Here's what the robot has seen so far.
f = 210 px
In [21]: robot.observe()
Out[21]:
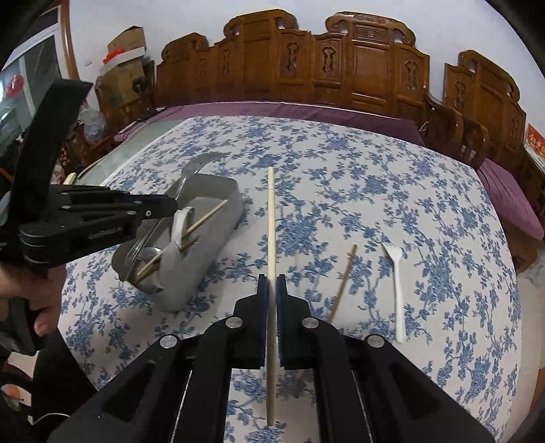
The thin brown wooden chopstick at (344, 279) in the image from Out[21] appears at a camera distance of 0.249m.
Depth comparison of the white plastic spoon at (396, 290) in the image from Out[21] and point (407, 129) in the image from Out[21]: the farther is point (407, 129) in the image from Out[21].
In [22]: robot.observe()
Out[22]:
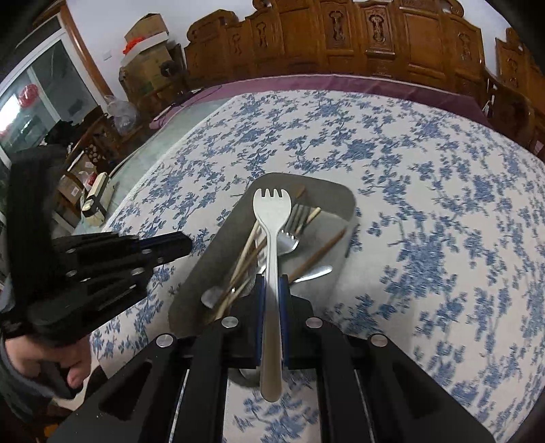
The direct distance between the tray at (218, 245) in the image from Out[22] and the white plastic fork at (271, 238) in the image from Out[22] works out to 0.100m.
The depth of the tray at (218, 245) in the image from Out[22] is 0.220m.
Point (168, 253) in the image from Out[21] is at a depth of 0.269m.
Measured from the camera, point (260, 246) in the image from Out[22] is 0.239m away.
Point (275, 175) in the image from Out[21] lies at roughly 0.402m from the camera.
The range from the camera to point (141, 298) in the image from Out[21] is 0.248m.
